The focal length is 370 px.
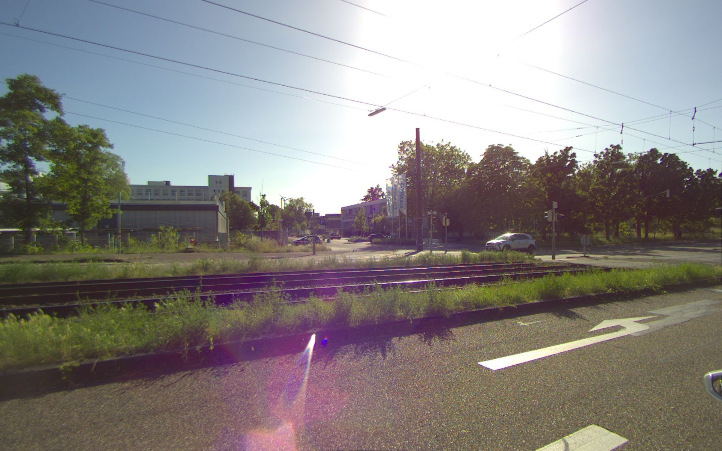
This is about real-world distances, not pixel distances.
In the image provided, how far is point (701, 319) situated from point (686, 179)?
7650 cm

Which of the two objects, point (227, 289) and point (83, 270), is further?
point (83, 270)

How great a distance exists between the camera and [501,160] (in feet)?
155

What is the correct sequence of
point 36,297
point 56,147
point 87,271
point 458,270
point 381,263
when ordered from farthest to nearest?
point 56,147
point 381,263
point 458,270
point 87,271
point 36,297

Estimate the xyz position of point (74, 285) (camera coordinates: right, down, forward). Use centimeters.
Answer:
(-707, 134, 905)

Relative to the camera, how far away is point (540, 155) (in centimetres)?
4719

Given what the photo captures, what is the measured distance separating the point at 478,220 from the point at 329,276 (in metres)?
40.3

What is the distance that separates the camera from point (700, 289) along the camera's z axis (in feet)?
31.8

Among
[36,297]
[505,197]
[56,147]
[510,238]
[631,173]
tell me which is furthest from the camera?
[631,173]

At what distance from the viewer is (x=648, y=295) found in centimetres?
856

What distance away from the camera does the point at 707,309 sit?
707 centimetres

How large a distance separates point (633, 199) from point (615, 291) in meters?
52.3

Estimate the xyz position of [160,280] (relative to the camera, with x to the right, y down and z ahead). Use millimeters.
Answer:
(-5491, 1374, 10015)

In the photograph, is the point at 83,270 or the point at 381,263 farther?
the point at 381,263

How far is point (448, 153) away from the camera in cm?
6107

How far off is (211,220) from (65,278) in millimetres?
36172

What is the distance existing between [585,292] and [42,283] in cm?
1241

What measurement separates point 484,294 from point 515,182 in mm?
41998

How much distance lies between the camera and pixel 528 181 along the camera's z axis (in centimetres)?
4648

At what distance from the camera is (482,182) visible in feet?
153

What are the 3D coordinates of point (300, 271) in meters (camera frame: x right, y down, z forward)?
(-2.07, 1.37, 12.04)

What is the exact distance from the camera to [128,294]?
26.5 feet

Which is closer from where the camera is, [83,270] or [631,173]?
[83,270]
